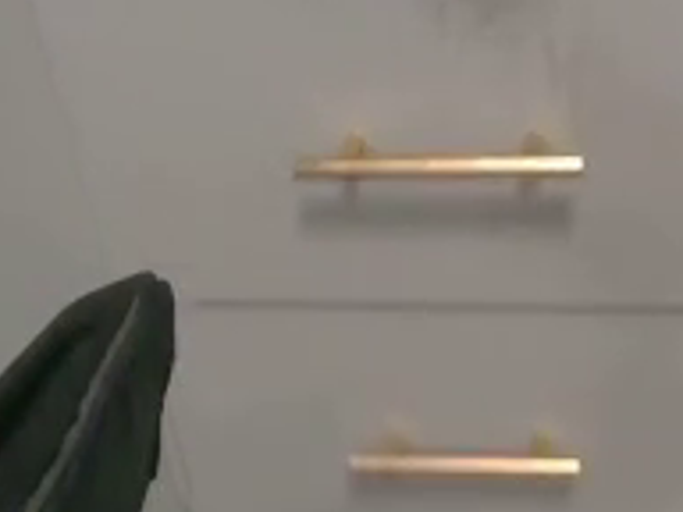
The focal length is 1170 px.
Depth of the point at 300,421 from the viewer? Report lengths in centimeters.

79.4 cm

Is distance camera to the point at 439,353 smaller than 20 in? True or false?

false

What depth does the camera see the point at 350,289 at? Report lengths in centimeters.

71.1 cm

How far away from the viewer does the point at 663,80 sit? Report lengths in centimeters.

59.1 cm

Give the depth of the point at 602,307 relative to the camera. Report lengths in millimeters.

690 mm

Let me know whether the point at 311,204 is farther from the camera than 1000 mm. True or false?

false

